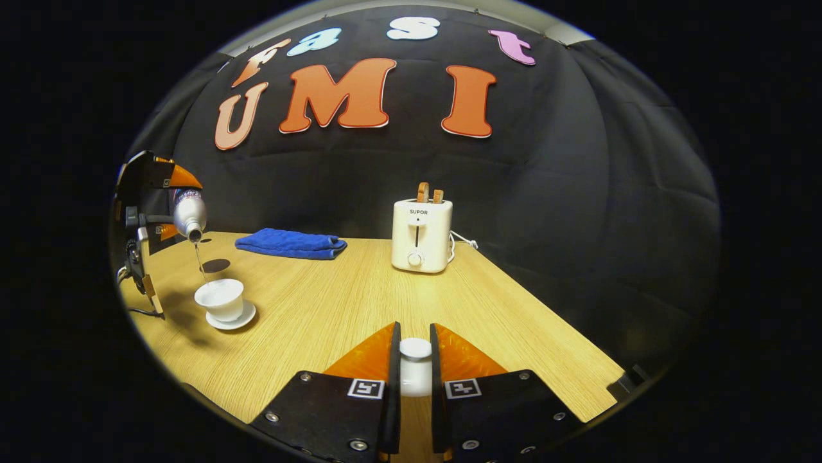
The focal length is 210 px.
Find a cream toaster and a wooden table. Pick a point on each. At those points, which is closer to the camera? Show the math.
Cream toaster: pixel (420, 235), depth ≈ 42.7 cm
Wooden table: pixel (359, 302), depth ≈ 31.1 cm
Comparison: 31.1 < 42.7
Closer to the camera: wooden table
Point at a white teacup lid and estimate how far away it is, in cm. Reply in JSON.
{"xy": [415, 376], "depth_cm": 8.7}
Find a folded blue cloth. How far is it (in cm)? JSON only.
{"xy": [290, 244], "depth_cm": 50.8}
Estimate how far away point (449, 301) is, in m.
0.331
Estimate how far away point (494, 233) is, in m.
0.705
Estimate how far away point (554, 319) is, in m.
0.255
